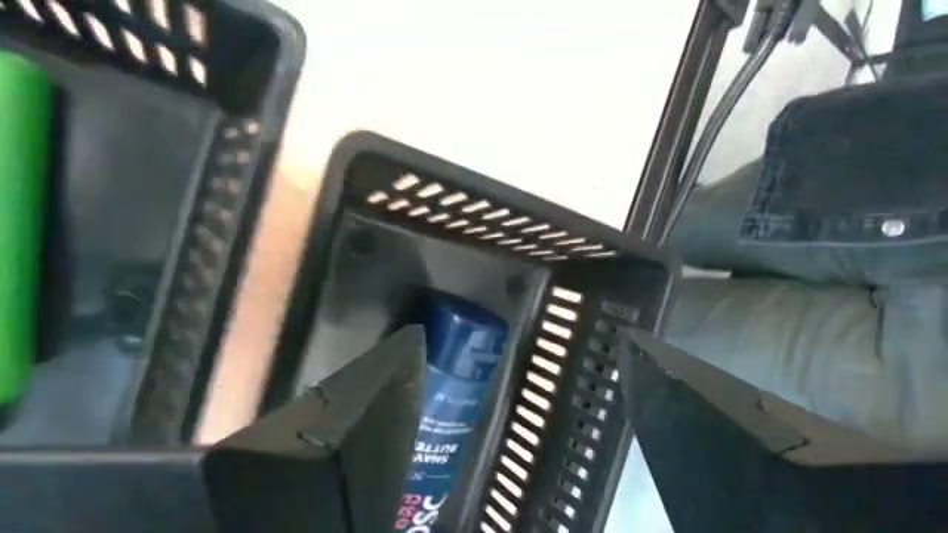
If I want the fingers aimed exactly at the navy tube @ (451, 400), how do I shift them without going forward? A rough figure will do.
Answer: Jog 2 cm left and 4 cm down.
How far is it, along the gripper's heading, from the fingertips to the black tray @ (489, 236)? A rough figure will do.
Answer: I'd say 6 cm.
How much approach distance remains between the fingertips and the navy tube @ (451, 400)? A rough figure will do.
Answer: Approx. 4 cm.
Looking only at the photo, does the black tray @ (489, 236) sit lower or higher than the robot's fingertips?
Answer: In the photo, the black tray @ (489, 236) appears higher than the robot's fingertips.
